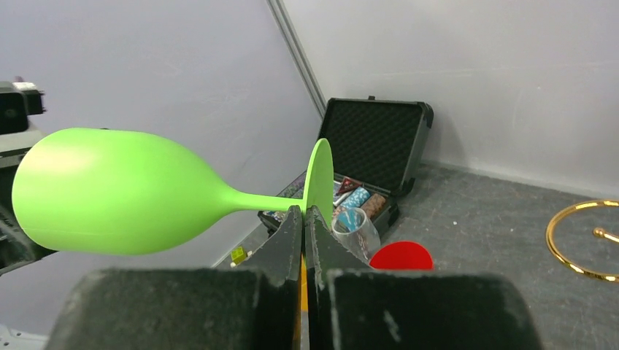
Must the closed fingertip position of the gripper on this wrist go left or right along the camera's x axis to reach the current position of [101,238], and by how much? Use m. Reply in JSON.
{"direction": "left", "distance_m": 0.109}

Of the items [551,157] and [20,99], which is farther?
[551,157]

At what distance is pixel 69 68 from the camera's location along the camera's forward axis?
0.646 metres

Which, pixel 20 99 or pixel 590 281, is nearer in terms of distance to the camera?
pixel 20 99

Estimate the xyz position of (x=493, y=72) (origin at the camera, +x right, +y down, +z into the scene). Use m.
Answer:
(0.343, -0.191, 0.577)

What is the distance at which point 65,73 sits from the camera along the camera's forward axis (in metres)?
0.643

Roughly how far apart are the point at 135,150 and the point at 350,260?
140mm

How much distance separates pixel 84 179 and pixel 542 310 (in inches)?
22.50

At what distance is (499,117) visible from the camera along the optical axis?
62.3 centimetres

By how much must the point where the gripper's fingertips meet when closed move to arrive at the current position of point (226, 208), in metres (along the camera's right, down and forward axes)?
(-0.045, 0.002, 0.031)

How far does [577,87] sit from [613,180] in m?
0.183

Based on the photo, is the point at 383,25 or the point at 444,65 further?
the point at 383,25

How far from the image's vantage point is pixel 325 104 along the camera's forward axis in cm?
102.4

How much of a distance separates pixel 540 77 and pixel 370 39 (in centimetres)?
35.6

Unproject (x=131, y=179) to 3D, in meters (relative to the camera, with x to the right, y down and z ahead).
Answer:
(-0.091, 0.002, 0.162)

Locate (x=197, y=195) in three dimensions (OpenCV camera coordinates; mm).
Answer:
(-61, 11, 173)

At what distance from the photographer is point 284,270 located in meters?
0.076

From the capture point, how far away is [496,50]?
0.549m

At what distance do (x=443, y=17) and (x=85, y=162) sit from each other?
62.6cm

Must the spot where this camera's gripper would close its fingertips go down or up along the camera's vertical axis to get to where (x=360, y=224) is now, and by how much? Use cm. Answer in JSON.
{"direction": "down", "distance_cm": 6.3}

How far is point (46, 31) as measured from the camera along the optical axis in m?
0.614

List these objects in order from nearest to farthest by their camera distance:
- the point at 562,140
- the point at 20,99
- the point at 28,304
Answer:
the point at 20,99, the point at 562,140, the point at 28,304

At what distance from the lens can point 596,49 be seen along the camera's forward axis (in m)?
0.451

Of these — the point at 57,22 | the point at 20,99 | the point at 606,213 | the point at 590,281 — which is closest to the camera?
the point at 20,99

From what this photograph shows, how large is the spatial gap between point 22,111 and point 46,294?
0.626 meters

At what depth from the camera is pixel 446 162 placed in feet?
2.571

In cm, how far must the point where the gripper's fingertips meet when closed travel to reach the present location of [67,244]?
13.4
